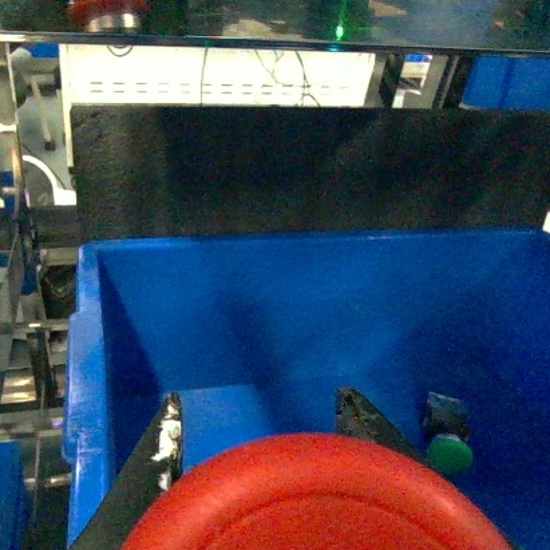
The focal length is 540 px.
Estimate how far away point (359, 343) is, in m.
0.57
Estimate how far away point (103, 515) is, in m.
0.07
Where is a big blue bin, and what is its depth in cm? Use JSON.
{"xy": [86, 356], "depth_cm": 32.9}
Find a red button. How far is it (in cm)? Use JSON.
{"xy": [315, 523], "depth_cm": 5.9}
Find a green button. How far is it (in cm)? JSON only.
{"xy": [447, 440], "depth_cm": 47.0}
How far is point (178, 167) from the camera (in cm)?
46.3
